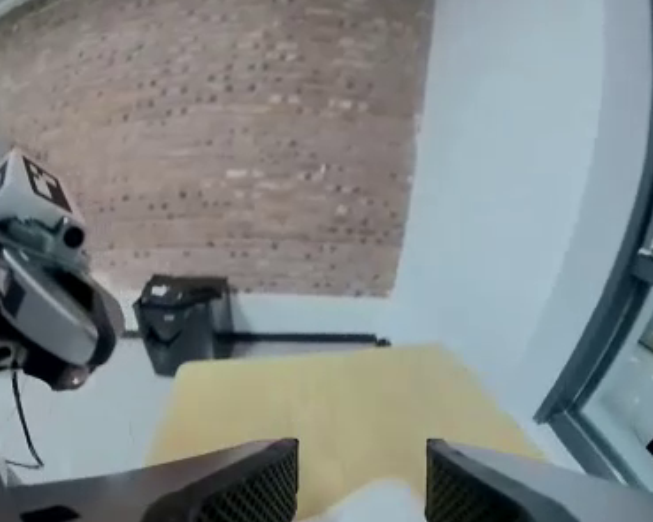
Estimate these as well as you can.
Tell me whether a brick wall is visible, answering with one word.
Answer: Yes
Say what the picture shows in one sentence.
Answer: The picture shows a room seen from a gripper's camera, with a light yellow tabletop, brick and white walls, and robotic equipment at the left.
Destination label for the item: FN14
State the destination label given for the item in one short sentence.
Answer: The destination label is FN14.
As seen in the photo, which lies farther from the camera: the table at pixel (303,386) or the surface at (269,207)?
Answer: the surface at (269,207)
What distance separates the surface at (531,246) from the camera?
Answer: 0.63 m
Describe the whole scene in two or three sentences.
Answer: A pair of dark gripper fingers reaches in from the bottom edge, in front of a pale yellow surface. Behind it are a brick wall, a white wall and a dark bin-like container. Part of a robotic device is on the left, and a dark-framed window or glass door is on the right.
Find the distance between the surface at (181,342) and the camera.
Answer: 1.34 m
